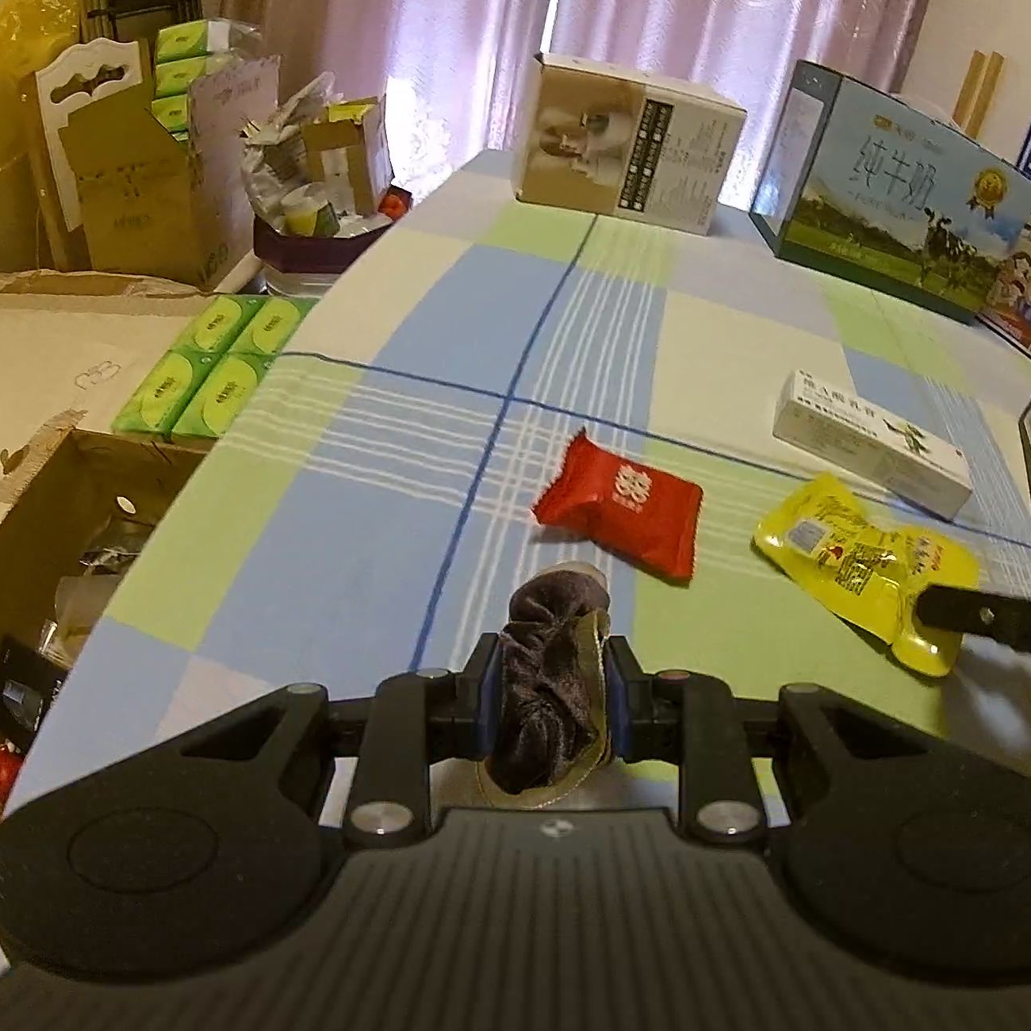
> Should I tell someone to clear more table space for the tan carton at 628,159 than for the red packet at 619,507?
yes
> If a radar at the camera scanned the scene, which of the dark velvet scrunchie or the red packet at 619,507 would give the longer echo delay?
the red packet
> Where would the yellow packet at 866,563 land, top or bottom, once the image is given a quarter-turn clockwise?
bottom
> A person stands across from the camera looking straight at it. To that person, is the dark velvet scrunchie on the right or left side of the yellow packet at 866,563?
right
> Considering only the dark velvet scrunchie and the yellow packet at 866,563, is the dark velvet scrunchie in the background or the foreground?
the foreground
